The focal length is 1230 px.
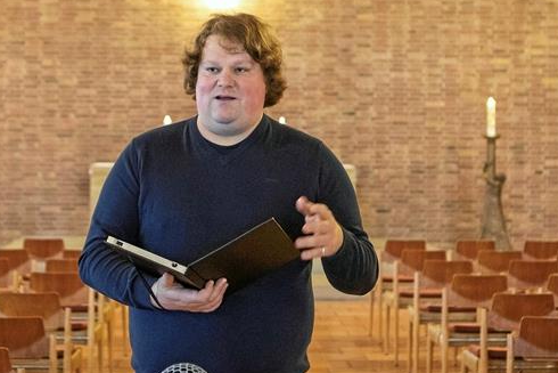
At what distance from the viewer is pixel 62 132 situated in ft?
47.3

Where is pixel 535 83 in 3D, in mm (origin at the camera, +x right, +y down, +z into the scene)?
(3037, -1225, 14936)

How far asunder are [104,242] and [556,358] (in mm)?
3703

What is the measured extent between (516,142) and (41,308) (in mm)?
9436

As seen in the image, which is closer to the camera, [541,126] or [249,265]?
[249,265]

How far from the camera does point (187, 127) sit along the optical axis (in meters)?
2.77

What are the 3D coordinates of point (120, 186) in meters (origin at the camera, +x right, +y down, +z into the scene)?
(-0.35, 0.00, 2.74)

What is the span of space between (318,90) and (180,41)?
1.73 metres

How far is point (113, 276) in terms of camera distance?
263 centimetres

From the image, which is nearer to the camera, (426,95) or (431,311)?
(431,311)

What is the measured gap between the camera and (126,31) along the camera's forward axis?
47.4ft

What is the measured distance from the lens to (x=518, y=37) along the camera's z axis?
14922 mm

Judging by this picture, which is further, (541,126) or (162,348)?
(541,126)

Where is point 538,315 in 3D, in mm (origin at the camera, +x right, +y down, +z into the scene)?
(1335, 663, 6577)

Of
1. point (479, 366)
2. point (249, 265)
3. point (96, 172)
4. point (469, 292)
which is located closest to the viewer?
point (249, 265)

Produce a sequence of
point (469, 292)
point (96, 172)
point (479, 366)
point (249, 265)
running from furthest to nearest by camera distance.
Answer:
1. point (96, 172)
2. point (469, 292)
3. point (479, 366)
4. point (249, 265)

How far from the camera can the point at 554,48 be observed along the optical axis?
1498 cm

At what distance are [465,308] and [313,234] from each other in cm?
579

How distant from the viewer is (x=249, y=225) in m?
2.67

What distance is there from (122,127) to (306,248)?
39.8 feet

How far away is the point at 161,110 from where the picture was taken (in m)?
14.5

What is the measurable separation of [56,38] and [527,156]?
5778 millimetres

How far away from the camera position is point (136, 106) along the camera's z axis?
14495mm
